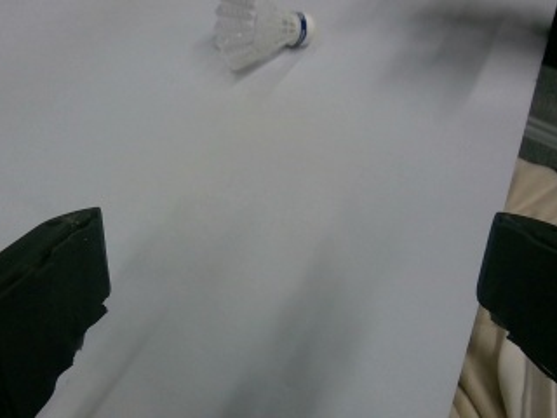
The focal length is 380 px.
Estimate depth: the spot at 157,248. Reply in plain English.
It's about 215 mm away.
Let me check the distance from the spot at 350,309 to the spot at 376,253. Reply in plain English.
Estimated: 40 mm.
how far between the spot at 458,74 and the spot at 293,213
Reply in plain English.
About 209 mm.
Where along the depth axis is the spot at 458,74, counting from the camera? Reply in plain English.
It's roughly 332 mm from the lens.
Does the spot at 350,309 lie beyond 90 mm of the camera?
yes
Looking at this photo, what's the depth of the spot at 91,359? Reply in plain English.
Close to 180 mm.
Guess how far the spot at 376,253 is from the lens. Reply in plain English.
I'd say 231 mm.
